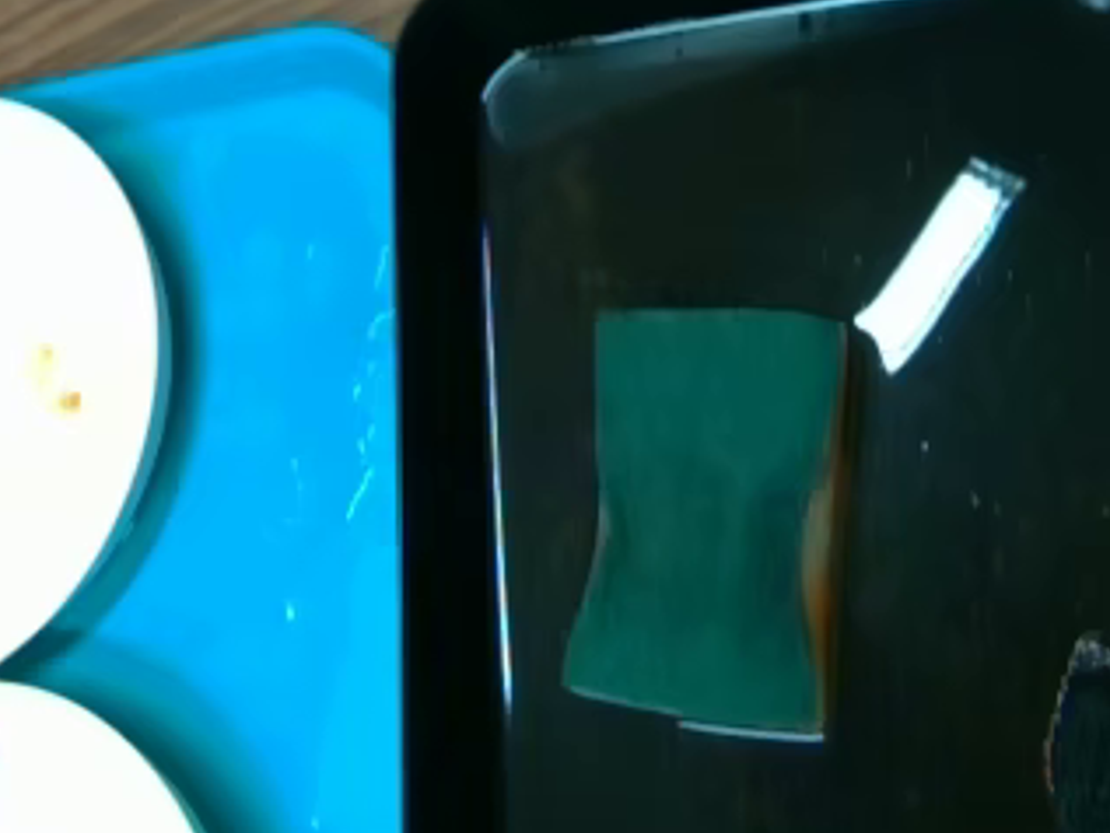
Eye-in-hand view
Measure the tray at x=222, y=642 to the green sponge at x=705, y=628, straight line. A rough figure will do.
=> Roughly 143 mm.
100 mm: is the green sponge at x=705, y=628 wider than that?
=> no
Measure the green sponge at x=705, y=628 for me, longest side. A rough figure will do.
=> 90 mm, roughly.
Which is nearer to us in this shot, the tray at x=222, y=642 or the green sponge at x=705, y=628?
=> The green sponge sits closer.
